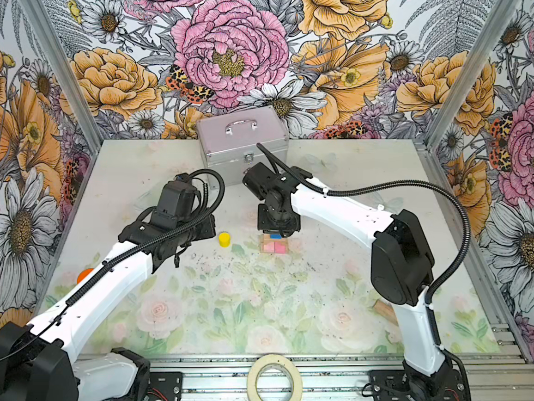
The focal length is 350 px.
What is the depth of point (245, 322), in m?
0.850
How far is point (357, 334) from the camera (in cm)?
83.9
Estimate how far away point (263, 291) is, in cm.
89.5
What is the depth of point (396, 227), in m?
0.571
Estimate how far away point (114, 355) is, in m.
0.645
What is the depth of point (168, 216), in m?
0.626
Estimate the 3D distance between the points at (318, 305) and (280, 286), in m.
0.104
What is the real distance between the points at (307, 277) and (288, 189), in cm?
37.4
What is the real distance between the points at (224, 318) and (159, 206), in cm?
38.1
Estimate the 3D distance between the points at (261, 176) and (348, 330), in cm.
43.4
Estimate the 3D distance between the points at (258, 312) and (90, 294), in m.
0.486
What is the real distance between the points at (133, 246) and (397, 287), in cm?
41.5
